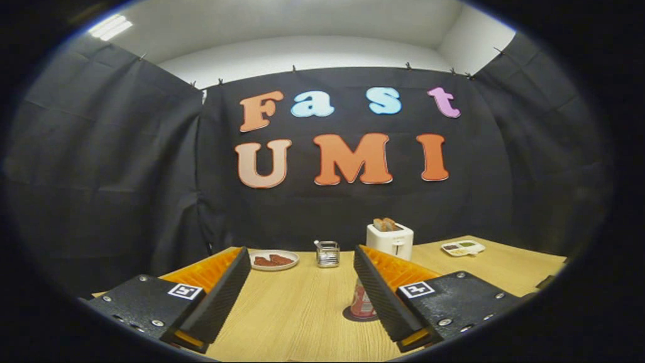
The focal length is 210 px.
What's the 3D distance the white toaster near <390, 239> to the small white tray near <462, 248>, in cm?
~42.4 centimeters
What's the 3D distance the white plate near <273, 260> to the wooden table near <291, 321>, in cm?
~40.2 centimeters
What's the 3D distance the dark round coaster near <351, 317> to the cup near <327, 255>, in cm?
~32.2 centimeters
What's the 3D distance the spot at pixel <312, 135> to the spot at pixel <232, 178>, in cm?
~53.0 centimeters
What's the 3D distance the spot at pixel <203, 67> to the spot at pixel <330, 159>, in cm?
~166.9 centimeters
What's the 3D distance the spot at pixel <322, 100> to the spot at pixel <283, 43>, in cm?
~108.5 centimeters
